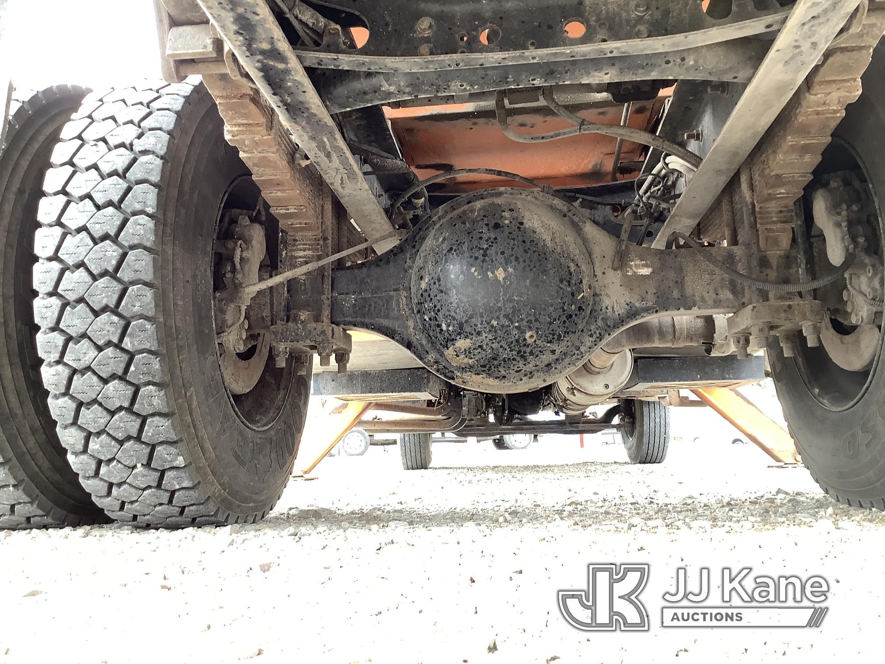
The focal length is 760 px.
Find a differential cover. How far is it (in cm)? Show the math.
Position in the image: (502, 290)
Opposite edges: (501, 189), (504, 391)
Apparent size = √((504 - 501)² + (391 - 189)²) = 202 px
Physical size ≈ 43.0 cm
Distance from the camera = focal length · physical size / apparent size = 760 · 43.0 / 202 = 161.8 cm
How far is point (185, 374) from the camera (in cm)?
152.7
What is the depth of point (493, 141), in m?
2.18
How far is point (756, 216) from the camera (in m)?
1.65
